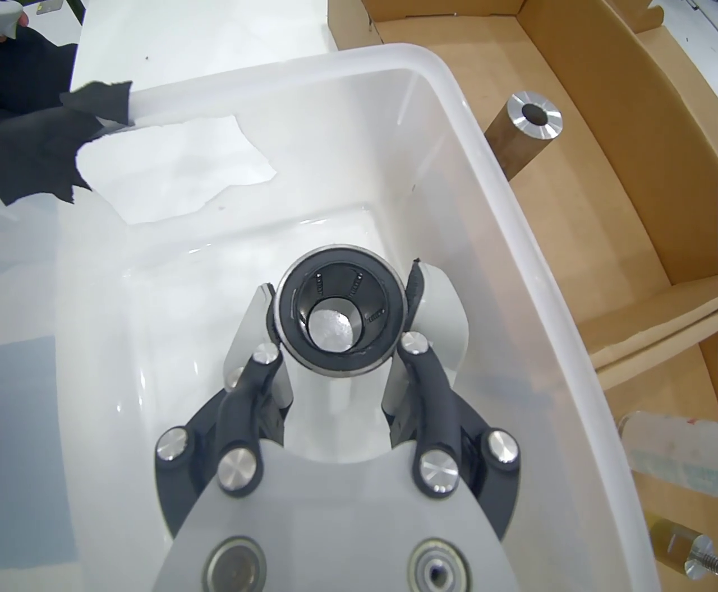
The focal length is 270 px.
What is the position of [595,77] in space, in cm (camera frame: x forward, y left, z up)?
(20.5, -21.0, 17.7)

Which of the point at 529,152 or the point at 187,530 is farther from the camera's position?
the point at 529,152

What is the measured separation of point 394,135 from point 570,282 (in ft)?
0.536

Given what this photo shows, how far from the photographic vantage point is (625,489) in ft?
0.221

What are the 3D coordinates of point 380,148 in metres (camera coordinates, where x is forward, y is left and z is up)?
(0.138, -0.015, 0.071)

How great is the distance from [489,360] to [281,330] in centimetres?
8.5

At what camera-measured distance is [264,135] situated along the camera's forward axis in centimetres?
11.2

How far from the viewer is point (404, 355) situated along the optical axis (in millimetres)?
86

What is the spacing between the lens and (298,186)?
0.151 meters

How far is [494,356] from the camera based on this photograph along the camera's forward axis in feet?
0.344

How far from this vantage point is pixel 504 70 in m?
0.231

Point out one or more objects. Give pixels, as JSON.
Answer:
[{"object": "clear plastic bin", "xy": [482, 168]}]

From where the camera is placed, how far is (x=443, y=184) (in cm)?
10.9

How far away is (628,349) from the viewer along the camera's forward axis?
0.109 m

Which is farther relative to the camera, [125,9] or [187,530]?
[125,9]

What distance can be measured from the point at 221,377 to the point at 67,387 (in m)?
0.070

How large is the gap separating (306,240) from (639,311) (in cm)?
24.8

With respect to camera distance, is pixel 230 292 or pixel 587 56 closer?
pixel 230 292
